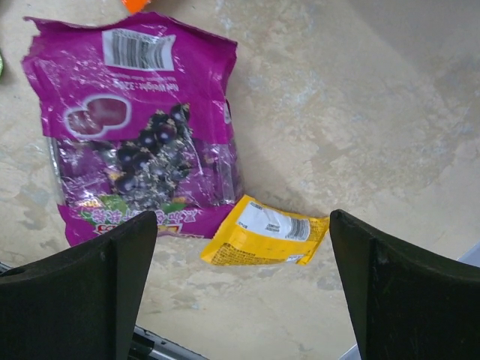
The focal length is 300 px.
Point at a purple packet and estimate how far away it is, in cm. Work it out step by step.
Position in the image: (130, 103)
Edges: (44, 131), (230, 123)
Apparent size = √((230 − 44)² + (131 − 123)²) = 186 px
Real size ≈ 11.7 cm
Distance from the camera = focal length × real size / apparent size = 300 × 11.7 / 186 = 18.9 cm
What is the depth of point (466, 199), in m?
0.308
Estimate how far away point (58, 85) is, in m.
0.171
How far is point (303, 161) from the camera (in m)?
0.274
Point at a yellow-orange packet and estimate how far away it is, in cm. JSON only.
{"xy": [257, 234], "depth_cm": 23.1}
